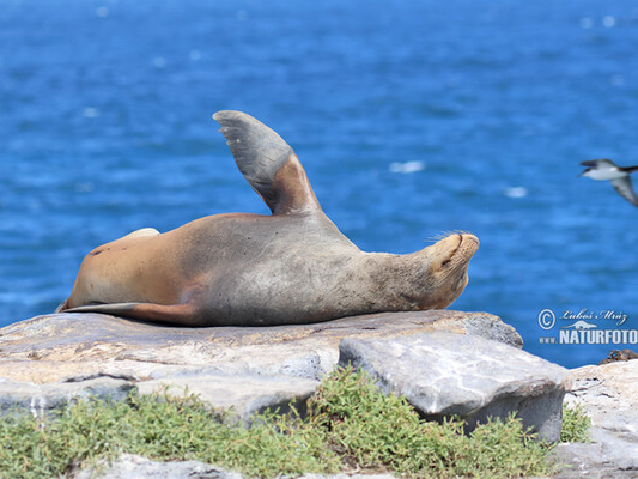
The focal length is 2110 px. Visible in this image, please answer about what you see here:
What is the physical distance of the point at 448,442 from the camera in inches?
422

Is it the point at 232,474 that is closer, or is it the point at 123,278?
the point at 232,474

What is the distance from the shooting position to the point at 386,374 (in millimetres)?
11306

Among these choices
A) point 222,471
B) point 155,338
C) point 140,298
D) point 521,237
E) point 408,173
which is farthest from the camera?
point 408,173

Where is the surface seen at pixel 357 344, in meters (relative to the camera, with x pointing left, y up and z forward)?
(-0.21, -0.58, 11.67)

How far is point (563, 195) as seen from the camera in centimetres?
6180

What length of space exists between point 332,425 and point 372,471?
542mm

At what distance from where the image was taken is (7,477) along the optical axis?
939 centimetres

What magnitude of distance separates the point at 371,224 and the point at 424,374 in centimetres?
4043

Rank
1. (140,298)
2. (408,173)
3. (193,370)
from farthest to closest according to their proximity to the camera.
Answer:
(408,173)
(140,298)
(193,370)

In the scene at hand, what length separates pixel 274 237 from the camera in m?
15.1

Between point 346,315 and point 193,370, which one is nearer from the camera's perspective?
point 193,370

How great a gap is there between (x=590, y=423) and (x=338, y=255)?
2.44 m

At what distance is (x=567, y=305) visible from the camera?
4114cm

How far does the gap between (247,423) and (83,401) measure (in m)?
0.80

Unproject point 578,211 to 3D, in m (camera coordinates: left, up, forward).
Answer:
(-7.14, 0.77, 58.08)

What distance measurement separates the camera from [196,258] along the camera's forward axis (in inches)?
599

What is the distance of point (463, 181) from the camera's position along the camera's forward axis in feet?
209

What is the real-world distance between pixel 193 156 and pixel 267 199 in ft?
182

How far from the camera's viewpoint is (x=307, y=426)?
10.7m

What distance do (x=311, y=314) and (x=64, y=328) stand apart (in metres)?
1.77

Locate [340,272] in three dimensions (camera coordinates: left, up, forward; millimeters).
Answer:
(-144, -220, 14094)

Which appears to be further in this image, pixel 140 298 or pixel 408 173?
pixel 408 173
